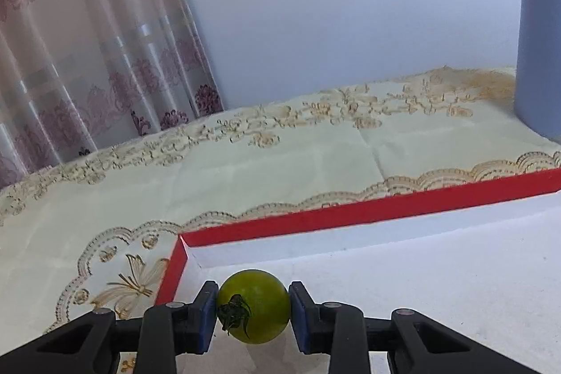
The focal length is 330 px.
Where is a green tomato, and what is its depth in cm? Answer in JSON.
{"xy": [252, 299], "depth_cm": 12.7}
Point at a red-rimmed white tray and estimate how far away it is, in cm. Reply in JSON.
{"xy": [509, 262], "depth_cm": 16.6}
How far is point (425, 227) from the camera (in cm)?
20.2
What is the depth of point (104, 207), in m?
0.359
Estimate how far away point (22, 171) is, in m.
0.669
